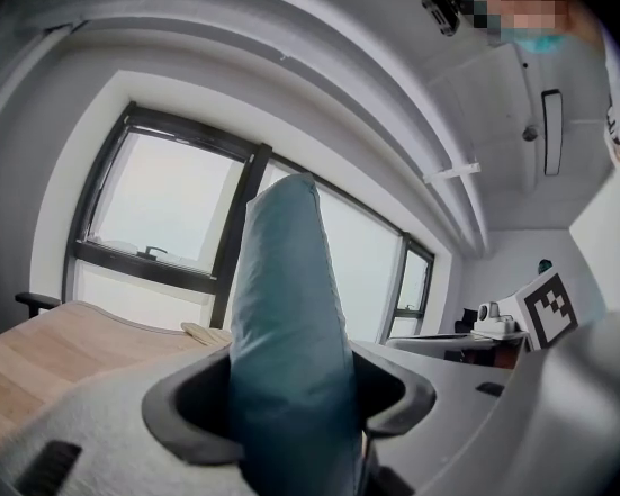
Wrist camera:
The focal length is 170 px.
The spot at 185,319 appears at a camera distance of 767 mm.
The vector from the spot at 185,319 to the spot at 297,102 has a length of 1397 mm.
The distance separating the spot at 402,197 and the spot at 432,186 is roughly 321 mm.
